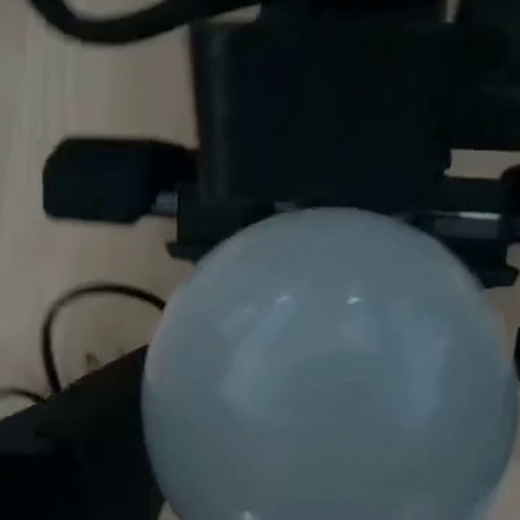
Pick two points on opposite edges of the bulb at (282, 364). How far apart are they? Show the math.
Actual size ≈ 5.7 cm
Opposite edges: (146, 364), (510, 364)
Size in pixels = 510 - 146 = 364 px
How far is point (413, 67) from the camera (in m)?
0.078
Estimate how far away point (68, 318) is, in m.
0.224
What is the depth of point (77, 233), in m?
0.225
